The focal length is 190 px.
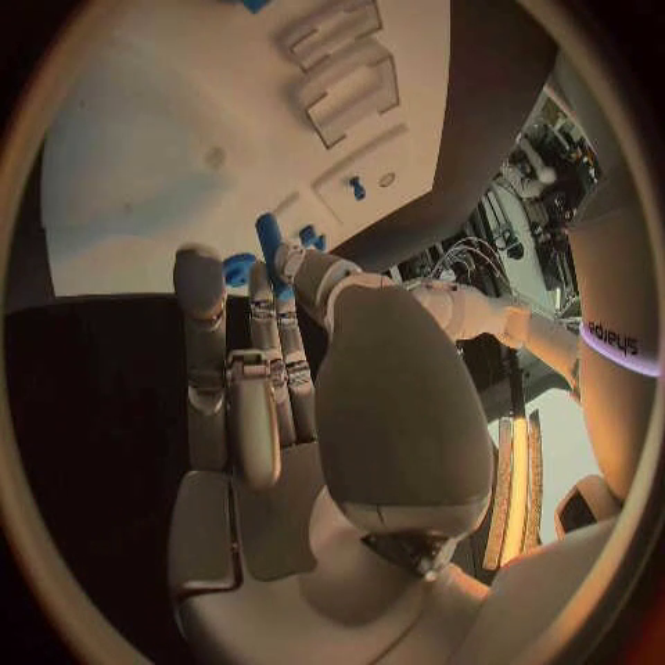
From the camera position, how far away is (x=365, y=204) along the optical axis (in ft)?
0.821

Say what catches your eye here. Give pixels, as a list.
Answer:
- board (137, 166)

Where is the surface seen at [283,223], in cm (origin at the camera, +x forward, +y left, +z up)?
(22.0, 5.7, 10.9)

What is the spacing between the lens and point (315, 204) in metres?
0.213

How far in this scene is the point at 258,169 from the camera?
0.136 meters

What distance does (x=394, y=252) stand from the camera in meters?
0.539

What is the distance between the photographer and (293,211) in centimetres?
20.7

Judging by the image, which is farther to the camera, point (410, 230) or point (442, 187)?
point (410, 230)

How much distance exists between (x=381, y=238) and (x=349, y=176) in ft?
0.797

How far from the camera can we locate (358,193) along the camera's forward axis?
0.189 meters

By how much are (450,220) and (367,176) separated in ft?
1.372

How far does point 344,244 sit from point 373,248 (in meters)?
0.118

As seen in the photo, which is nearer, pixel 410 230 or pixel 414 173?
pixel 414 173

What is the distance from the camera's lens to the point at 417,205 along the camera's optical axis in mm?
315

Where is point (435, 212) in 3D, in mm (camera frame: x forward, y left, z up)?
(371, -254, 226)

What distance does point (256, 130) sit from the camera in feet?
0.340

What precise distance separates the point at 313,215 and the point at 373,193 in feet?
0.284

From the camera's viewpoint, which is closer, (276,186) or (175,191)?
(175,191)
